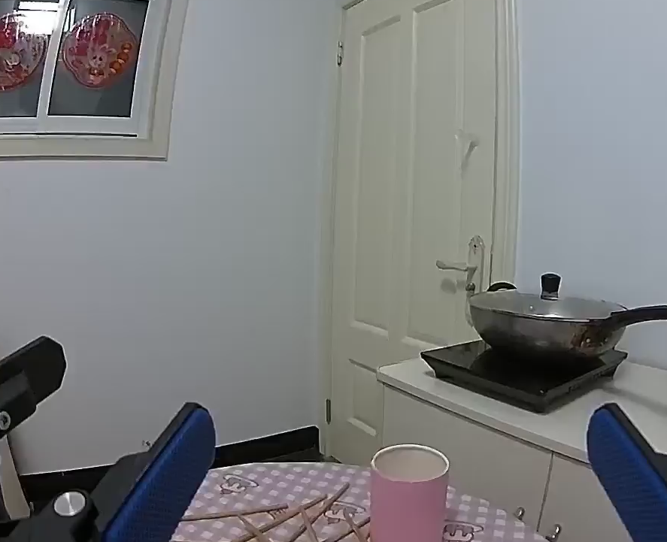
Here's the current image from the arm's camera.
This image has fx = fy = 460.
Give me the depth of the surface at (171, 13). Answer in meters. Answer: 1.565 meters
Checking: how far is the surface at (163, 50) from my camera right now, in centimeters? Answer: 157.8 centimeters
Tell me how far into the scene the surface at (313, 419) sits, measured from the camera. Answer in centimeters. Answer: 208.3 centimeters
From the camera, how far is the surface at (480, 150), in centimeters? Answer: 125.1 centimeters
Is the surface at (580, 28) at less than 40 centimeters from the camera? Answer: no
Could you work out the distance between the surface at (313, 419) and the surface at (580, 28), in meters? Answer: 1.876 meters
